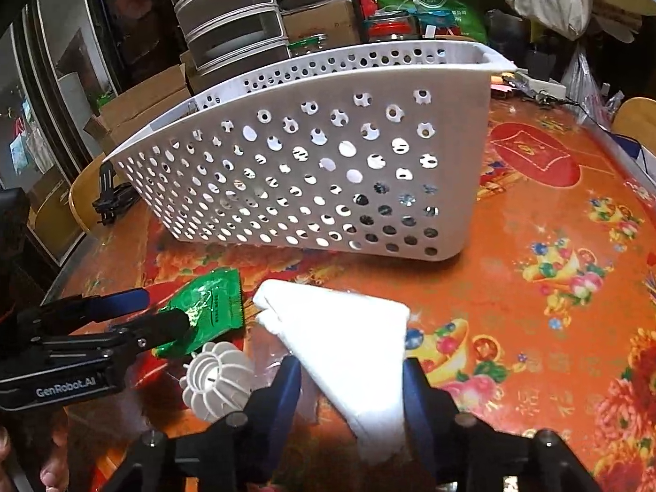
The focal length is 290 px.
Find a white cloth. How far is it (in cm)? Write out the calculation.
Position in the image: (346, 339)
Endpoints: (314, 379), (407, 308)
Apparent span = √((407 - 314)² + (379 - 308)²) = 117 px
True span ≈ 5.5 cm
Distance from the camera = focal length · true span / apparent span = 290 · 5.5 / 117 = 13.6 cm
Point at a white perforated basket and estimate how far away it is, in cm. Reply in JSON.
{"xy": [310, 152], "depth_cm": 12.1}
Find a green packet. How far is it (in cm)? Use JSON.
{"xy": [211, 298], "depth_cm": 18.6}
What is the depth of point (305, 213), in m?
0.16
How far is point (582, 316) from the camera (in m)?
0.14
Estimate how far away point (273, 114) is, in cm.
10.6
